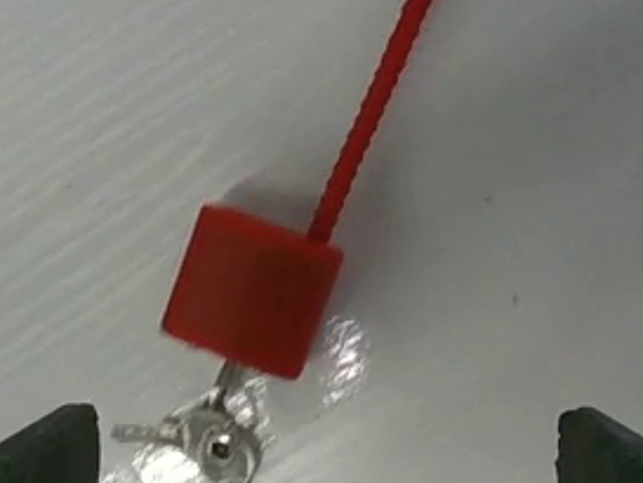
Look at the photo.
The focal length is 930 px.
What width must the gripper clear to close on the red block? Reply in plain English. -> The red block is approximately 33 millimeters in width.
